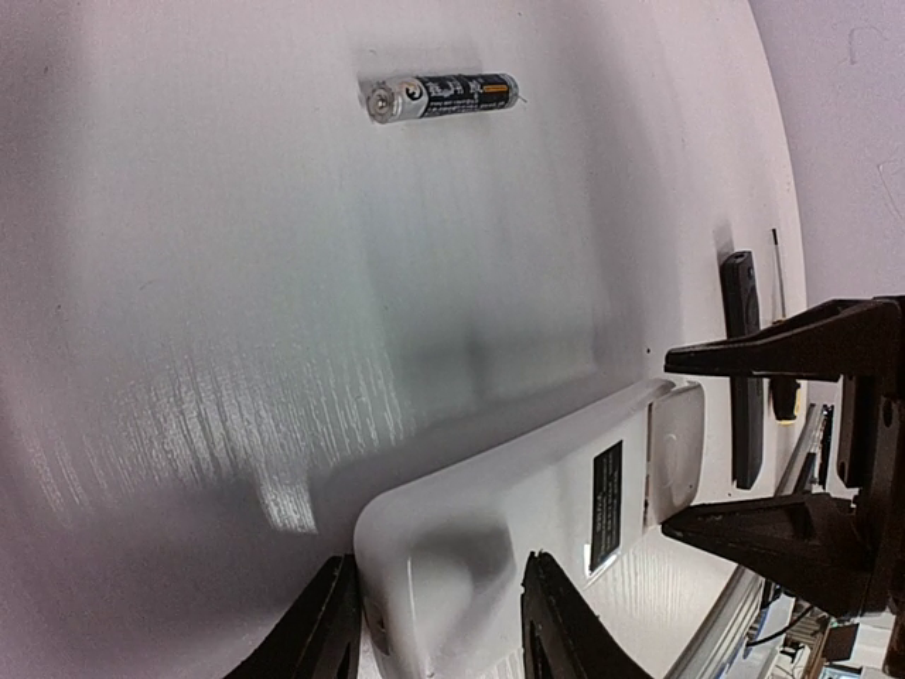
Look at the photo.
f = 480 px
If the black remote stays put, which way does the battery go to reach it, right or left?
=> Right
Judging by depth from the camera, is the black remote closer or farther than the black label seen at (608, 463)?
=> Farther
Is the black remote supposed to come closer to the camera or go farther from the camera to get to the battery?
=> Closer
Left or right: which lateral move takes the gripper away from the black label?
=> Left
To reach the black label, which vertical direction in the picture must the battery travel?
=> Down
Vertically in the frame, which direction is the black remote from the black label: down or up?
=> Up
